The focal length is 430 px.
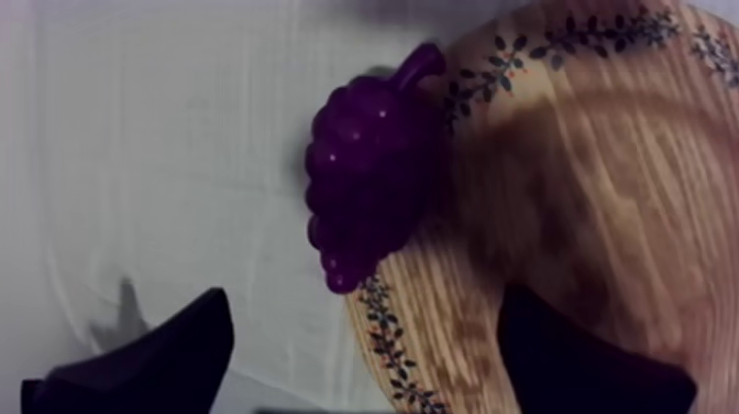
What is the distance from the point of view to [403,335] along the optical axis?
0.828 feet

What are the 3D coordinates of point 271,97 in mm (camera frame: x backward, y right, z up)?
(-254, -69, 69)

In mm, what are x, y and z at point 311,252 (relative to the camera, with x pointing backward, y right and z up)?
(-273, -45, -28)

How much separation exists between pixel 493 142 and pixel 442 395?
0.160 m

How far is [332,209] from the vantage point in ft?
0.651

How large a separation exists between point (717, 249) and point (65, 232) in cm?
64.0

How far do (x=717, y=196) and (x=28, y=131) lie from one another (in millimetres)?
734

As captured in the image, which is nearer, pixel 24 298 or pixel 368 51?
pixel 368 51

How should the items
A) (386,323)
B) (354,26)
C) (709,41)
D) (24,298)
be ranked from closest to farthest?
(709,41) < (354,26) < (386,323) < (24,298)

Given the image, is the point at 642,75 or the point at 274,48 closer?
the point at 642,75

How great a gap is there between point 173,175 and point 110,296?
222 millimetres

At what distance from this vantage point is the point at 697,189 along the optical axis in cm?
17.1

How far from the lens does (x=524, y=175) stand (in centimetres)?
20.7

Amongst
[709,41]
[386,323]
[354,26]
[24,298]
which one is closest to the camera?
[709,41]

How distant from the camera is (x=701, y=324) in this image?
0.598 feet

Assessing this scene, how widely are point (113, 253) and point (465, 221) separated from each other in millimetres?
369

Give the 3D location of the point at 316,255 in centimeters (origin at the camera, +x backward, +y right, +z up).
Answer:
(-27.2, -4.2, -3.0)

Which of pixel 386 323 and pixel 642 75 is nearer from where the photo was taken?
pixel 642 75

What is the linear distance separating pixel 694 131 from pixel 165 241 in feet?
1.267

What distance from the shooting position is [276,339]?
308 millimetres

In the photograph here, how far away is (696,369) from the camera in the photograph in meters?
0.187

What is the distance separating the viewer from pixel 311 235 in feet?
0.688

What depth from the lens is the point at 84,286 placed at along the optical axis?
449 millimetres
